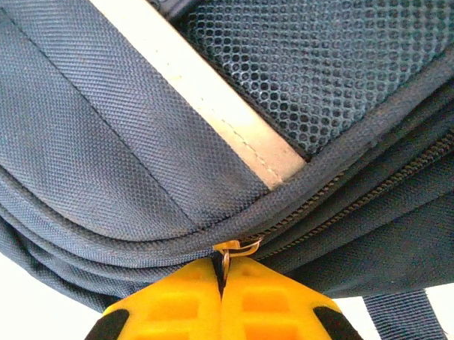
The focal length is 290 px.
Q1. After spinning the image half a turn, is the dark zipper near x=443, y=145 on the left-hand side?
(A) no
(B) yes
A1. (B) yes

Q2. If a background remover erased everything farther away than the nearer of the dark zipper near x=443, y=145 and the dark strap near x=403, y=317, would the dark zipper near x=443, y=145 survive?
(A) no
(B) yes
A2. (B) yes

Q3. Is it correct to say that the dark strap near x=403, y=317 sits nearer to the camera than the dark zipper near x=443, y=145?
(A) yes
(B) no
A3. (B) no

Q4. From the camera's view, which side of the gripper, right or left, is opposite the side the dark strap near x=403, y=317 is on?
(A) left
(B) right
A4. (A) left

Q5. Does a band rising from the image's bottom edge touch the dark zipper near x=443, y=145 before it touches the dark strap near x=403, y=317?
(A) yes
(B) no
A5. (B) no

